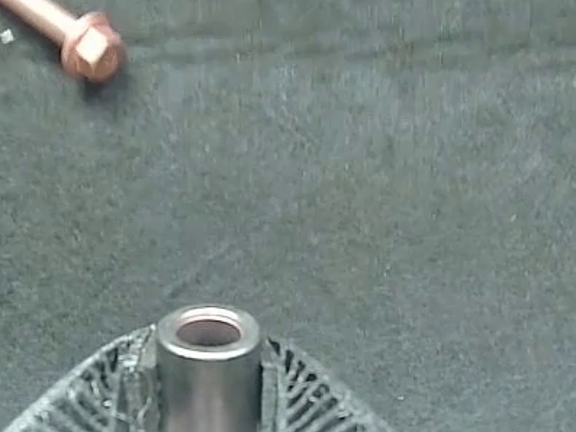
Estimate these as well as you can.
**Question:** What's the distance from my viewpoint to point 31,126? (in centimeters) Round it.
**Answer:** 21

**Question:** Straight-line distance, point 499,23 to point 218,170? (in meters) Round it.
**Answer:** 0.10

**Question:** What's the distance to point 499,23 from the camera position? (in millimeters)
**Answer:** 219

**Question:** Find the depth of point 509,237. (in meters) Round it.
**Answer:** 0.21

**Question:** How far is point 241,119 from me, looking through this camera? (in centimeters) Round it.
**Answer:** 21

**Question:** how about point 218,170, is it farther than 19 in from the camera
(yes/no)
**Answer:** no

